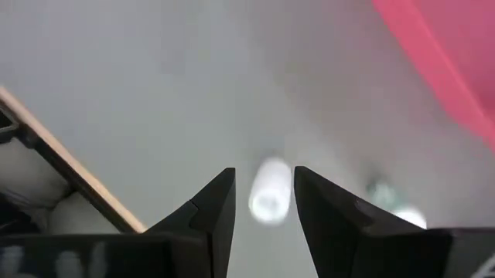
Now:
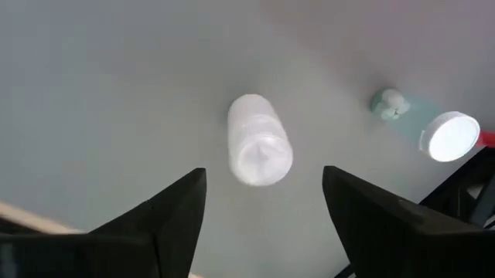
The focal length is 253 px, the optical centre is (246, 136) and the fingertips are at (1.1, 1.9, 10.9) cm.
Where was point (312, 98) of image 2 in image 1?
[322, 171]
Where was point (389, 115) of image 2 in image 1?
[378, 200]
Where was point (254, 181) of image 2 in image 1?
[266, 219]
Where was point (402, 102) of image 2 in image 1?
[389, 192]
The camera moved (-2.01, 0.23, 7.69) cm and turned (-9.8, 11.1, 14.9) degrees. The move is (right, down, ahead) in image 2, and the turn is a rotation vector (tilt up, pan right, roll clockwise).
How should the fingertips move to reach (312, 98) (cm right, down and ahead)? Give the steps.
Same point in image 1: (322, 171)
Lens distortion: small
Without the rotation = (322, 171) rotated by (9.8, -11.1, -14.9) degrees = (272, 114)
Disparity in x = 272 - 312 = -40 px
Pixels from centre = 272 - 246 = 26 px
Depth = (focal length · move right - pixels from centre · move ahead) / disparity = (253 · (-2.01) - 26 · 7.69) / (-40) = (-508.53 - 199.94) / (-40) = -708.47 / (-40) = 17.7 cm
Right of the camera = (x - centre x) · depth / focal length = (312 - 246) · 17.7 / 253 = 4.6 cm
Down from the camera = (y - centre y) · depth / focal length = (98 - 136) · 17.7 / 253 = -2.7 cm
Offset = (right, down, depth) - fingertips = (4.6, -2.7, 17.7) - (1.1, 1.9, 10.9) = (3.5, -4.6, 6.8) cm
If I closed now, would that point be between the fingertips? no
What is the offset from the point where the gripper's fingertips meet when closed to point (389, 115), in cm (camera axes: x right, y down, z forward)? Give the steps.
Same point in image 1: (378, 200)
Lens distortion: small
Without the rotation = (378, 200) rotated by (9.8, -11.1, -14.9) degrees = (325, 126)
Disparity in x = 325 - 389 = -64 px
Pixels from centre = 325 - 246 = 79 px
Depth = (focal length · move right - pixels from centre · move ahead) / disparity = (253 · (-2.01) - 79 · 7.69) / (-64) = (-508.53 - 607.51) / (-64) = -1116.04 / (-64) = 17.4 cm
Right of the camera = (x - centre x) · depth / focal length = (389 - 246) · 17.4 / 253 = 9.8 cm
Down from the camera = (y - centre y) · depth / focal length = (115 - 136) · 17.4 / 253 = -1.4 cm
Offset = (right, down, depth) - fingertips = (9.8, -1.4, 17.4) - (1.1, 1.9, 10.9) = (8.7, -3.3, 6.5) cm
If I closed now, would that point be between the fingertips? no
